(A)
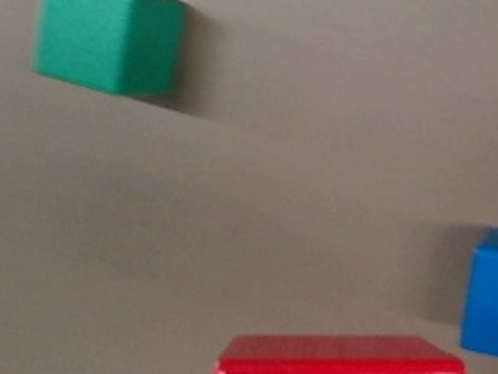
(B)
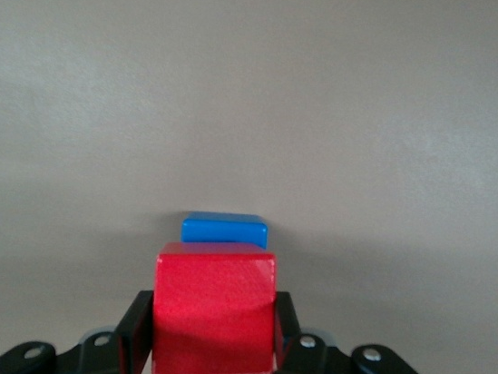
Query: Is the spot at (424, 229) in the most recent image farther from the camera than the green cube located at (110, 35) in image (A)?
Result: No
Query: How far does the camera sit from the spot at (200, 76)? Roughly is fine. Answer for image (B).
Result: 24cm
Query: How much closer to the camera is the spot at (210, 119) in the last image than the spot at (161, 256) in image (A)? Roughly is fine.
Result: 19cm
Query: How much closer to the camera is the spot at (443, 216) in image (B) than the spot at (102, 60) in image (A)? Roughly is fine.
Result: 11cm
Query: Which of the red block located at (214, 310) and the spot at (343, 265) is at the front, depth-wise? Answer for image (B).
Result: The red block located at (214, 310)
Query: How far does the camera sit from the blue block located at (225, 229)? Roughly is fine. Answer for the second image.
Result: 20cm
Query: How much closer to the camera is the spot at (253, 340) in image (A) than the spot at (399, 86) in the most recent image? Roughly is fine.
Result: 8cm
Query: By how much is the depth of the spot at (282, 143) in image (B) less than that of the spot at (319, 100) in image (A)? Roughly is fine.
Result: 13cm
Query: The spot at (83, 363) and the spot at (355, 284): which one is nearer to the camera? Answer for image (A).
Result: The spot at (355, 284)
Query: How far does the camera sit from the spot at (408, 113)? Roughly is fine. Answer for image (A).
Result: 36cm
